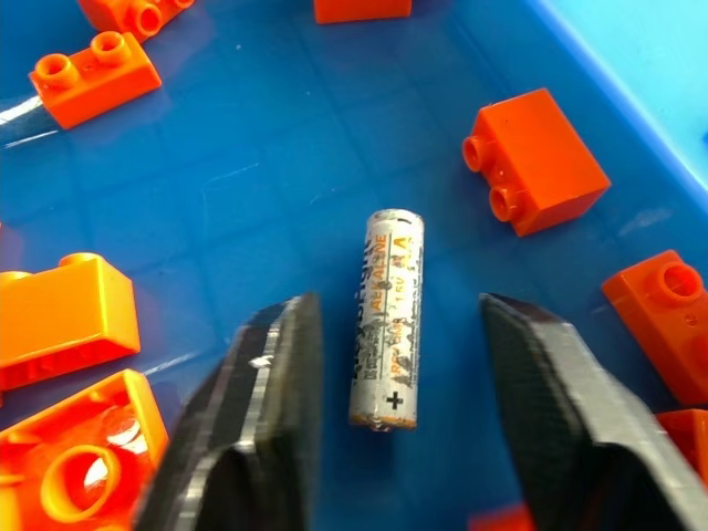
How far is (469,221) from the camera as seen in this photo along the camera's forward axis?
0.369ft

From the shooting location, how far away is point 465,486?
0.289 feet

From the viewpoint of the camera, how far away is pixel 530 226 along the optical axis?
105 mm

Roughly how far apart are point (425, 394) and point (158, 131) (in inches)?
4.06

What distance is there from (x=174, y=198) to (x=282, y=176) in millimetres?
30

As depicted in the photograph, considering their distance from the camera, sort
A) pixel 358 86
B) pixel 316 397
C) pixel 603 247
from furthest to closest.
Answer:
pixel 358 86
pixel 603 247
pixel 316 397

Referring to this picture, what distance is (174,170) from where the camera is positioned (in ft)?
0.397

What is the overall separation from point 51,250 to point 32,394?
36mm

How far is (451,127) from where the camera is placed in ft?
0.407

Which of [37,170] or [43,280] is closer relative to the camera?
[43,280]

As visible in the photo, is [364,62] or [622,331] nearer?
[622,331]

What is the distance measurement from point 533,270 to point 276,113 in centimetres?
8.4

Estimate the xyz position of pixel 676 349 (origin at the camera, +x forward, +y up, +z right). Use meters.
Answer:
(0.090, -0.017, 0.068)

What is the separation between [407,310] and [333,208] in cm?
3.8

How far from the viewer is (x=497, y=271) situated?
10.7 centimetres

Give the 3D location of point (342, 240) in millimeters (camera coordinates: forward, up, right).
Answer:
(112, 7, -2)

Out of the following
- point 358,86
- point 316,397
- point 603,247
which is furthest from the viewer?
point 358,86

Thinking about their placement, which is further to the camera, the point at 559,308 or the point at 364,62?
the point at 364,62

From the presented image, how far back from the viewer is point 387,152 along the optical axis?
0.122 meters

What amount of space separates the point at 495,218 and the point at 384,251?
3.4 centimetres

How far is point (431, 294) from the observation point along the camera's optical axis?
10.6 cm

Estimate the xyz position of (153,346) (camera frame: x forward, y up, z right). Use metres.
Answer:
(0.102, -0.019, -0.046)

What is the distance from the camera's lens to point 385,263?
9.6 cm
